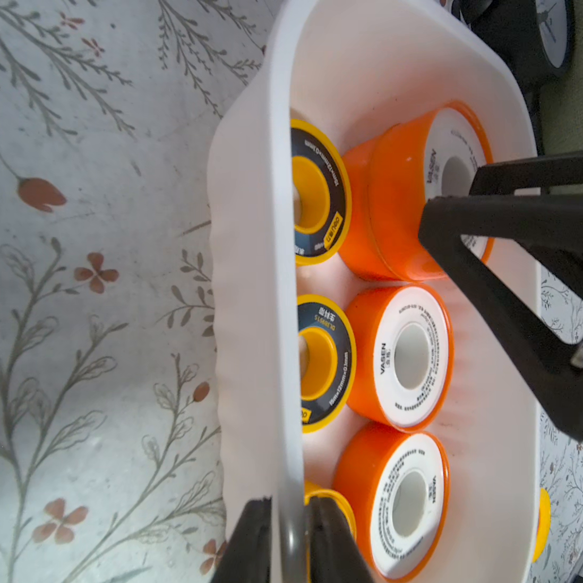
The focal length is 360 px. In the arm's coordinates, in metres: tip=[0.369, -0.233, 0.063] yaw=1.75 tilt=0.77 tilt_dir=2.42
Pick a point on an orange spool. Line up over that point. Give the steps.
Orange spool: pixel (414, 164)
Spot straight below the gripper: (221, 456)
Error right in the picture ≈ 0.064 m
Error up in the picture ≈ 0.105 m
Picture right, in the arm's axes = (cos(yaw), sin(yaw)) = (cos(1.75), sin(1.75)) = (-0.178, 0.984)
Picture up, in the arm's axes = (-sin(yaw), cos(yaw)) = (-0.984, -0.178)
Move = error right × picture right + error up × picture up = 0.064 × (-0.178, 0.984) + 0.105 × (-0.984, -0.178) = (-0.115, 0.044) m
New position = tip + move = (0.369, -0.233) + (-0.115, 0.044) = (0.254, -0.189) m
Length of the move = √((-0.115)² + 0.044²) = 0.123 m
Lined up to begin with (within 0.02 m)? 0.123 ≥ 0.02, so no
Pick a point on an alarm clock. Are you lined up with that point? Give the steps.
Alarm clock: pixel (528, 32)
Spot straight below the gripper: (221, 456)
Error right in the picture ≈ 0.202 m
Error up in the picture ≈ 0.218 m
Picture right, in the arm's axes = (cos(yaw), sin(yaw)) = (cos(1.75), sin(1.75)) = (-0.178, 0.984)
Picture up, in the arm's axes = (-sin(yaw), cos(yaw)) = (-0.984, -0.178)
Move = error right × picture right + error up × picture up = 0.202 × (-0.178, 0.984) + 0.218 × (-0.984, -0.178) = (-0.250, 0.160) m
New position = tip + move = (0.369, -0.233) + (-0.250, 0.160) = (0.119, -0.073) m
Length of the move = √((-0.250)² + 0.160²) = 0.297 m
Lined up (within 0.02 m)? 0.297 ≥ 0.02, so no
